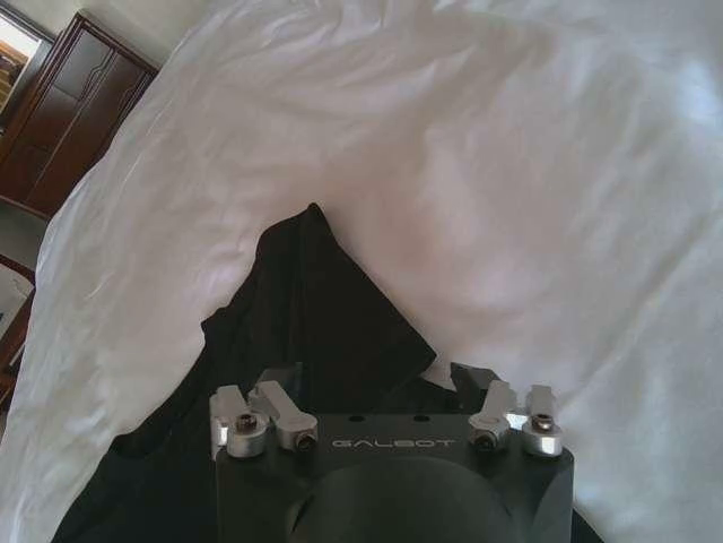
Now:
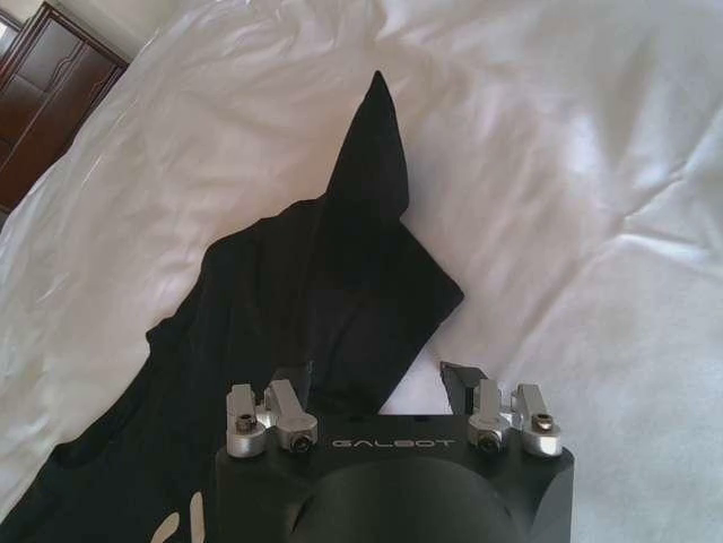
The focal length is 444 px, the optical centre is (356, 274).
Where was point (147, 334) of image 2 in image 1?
[202, 324]
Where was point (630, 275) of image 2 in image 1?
out of view
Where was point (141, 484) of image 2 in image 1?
[208, 473]
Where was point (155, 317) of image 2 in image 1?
[209, 307]
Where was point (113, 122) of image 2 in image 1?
[150, 122]
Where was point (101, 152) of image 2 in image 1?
[140, 151]
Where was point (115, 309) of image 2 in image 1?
[167, 301]
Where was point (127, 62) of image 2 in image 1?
[156, 68]
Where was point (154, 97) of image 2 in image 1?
[191, 94]
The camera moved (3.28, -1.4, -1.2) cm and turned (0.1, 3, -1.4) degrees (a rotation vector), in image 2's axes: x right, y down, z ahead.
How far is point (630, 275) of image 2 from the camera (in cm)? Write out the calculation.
Match in image 1: out of view, so can't triangulate
Depth: about 18.0 cm
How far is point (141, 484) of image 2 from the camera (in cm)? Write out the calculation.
Match in image 1: (208, 473)
Lens distortion: small
Without the rotation = (208, 473) rotated by (-0.1, -3, 1.4) degrees = (177, 474)
Disparity in x = 177 - 141 = 36 px
Pixels from centre = 177 - 356 = -179 px
Depth = (focal length * move right - pixels from centre * move ahead) / disparity = (444 * 3.28 - (-179) * (-1.2)) / 36 = (1456.32 - 214.8) / 36 = 1241.52 / 36 = 34.5 cm
